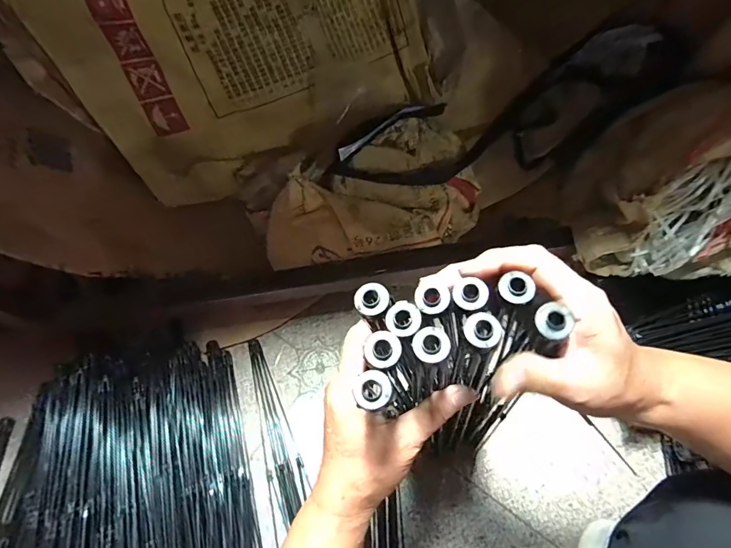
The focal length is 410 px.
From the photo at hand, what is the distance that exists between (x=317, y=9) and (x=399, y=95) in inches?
7.81

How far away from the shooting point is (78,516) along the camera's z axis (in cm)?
61.8

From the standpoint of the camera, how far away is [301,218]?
66.6 centimetres

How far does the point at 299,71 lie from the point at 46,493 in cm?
78.9

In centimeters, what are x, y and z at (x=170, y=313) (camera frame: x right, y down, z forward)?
(-35.0, 7.3, 77.5)

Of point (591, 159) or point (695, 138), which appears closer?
point (695, 138)

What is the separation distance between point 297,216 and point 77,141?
0.34m

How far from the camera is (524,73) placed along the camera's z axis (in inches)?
31.70

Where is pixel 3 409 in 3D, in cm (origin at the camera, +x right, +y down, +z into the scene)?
(-67.7, 25.7, 81.8)

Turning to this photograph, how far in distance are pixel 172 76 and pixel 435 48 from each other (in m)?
0.45

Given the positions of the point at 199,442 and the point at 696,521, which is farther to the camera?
the point at 199,442

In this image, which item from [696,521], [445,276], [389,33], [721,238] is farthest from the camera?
[389,33]

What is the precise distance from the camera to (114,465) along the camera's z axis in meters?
0.65

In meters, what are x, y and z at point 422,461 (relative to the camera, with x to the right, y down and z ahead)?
(0.093, 0.303, 0.652)

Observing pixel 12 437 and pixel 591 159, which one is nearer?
pixel 591 159

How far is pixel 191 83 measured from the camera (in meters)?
0.71

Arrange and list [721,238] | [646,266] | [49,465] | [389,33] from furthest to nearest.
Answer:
1. [389,33]
2. [49,465]
3. [646,266]
4. [721,238]

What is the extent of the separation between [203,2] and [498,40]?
0.51 meters

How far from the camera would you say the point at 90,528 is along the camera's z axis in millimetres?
613

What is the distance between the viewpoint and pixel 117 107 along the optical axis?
64.3 cm

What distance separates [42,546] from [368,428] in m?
0.64

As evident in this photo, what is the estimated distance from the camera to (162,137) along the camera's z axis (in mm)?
686

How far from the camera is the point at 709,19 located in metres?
0.59
